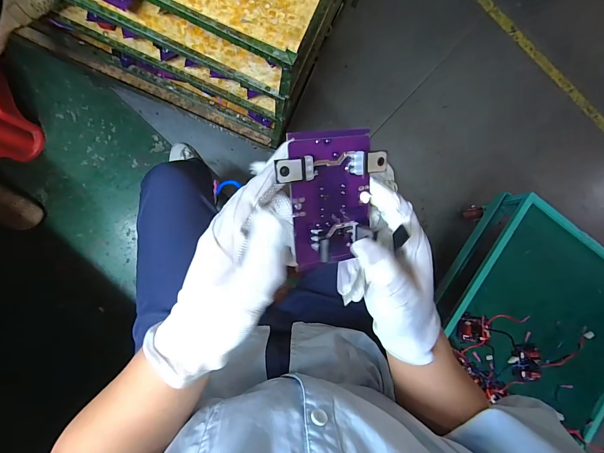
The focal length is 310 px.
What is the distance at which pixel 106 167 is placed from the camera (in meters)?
0.982

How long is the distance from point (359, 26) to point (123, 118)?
35.10 inches

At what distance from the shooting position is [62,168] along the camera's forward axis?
963mm

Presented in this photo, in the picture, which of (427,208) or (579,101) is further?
(579,101)

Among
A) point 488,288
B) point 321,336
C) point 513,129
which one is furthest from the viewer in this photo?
point 513,129

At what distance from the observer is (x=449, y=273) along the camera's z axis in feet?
3.263

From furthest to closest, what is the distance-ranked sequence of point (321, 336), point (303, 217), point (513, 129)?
point (513, 129), point (321, 336), point (303, 217)

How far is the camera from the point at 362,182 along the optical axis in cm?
23.1

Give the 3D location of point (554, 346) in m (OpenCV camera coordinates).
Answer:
(0.700, 0.332, 0.850)

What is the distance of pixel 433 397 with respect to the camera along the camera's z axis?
0.906 ft

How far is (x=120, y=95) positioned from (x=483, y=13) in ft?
4.401

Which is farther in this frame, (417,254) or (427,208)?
(427,208)

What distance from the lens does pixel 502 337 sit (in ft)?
2.534

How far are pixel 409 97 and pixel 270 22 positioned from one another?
81.4 cm

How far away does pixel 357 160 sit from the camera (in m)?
0.220

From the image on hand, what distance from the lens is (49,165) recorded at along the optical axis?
95.7 cm

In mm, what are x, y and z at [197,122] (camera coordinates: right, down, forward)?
(-341, -339, 1001)

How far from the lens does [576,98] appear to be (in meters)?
1.254

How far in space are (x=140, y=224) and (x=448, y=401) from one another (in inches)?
19.82

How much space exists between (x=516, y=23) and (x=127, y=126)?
1.504 m

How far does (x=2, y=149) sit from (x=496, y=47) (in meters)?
1.653

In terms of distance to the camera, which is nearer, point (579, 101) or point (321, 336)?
point (321, 336)

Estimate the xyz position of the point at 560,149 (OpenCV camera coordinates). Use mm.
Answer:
(1132, -337, 1341)
